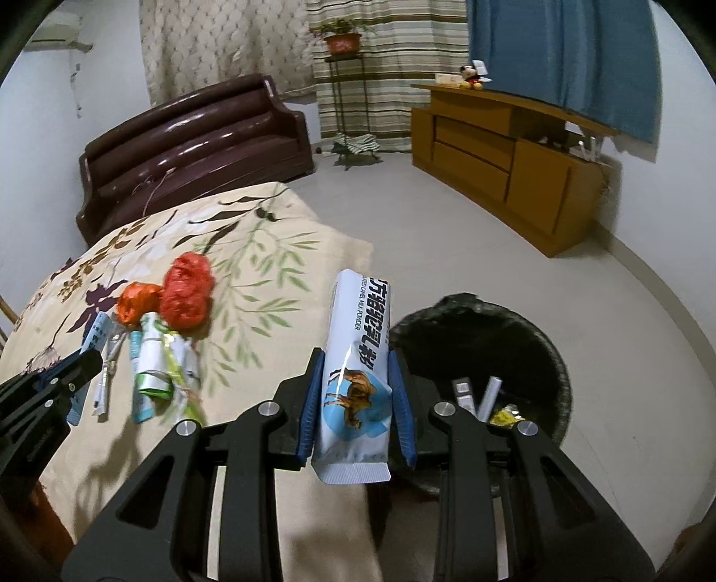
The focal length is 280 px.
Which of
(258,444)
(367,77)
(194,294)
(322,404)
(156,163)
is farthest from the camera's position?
(367,77)

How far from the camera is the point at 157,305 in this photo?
22.5 cm

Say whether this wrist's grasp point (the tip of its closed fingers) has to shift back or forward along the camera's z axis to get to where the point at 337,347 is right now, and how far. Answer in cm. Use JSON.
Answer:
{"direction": "back", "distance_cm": 1.9}

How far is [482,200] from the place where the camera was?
1444 millimetres

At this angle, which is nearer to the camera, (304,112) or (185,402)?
(185,402)

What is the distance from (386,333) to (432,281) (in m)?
1.008

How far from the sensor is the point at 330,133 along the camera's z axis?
2.273m

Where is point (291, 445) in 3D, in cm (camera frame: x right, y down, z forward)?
(-1.8, 4.2, 6.5)

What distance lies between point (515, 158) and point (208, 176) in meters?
1.863

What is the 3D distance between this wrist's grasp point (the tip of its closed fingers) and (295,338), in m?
0.082

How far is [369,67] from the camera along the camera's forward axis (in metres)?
1.753

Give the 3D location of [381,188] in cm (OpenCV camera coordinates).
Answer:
(16.0, -68.0, 177.3)

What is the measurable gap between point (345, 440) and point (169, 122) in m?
2.642

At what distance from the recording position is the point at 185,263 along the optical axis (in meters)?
0.209

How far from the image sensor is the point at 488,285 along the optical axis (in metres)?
1.039

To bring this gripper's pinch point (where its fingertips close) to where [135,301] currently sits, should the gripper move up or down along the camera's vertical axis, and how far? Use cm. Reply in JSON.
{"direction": "up", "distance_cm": 2.5}

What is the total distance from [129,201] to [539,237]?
265.8 centimetres

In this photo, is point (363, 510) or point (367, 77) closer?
point (363, 510)

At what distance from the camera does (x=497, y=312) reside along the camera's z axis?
327 mm

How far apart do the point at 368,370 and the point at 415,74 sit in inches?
96.94

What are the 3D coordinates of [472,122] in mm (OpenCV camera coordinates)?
(615, -895, 1194)

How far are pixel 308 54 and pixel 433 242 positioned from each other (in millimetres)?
2178

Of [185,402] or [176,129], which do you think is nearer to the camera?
[185,402]

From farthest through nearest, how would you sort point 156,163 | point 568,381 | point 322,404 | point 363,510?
1. point 156,163
2. point 568,381
3. point 363,510
4. point 322,404

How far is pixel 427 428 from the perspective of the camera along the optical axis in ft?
0.235

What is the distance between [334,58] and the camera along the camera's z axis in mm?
1579

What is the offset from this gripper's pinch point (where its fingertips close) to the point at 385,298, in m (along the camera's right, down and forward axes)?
(0.012, -0.032, 0.005)
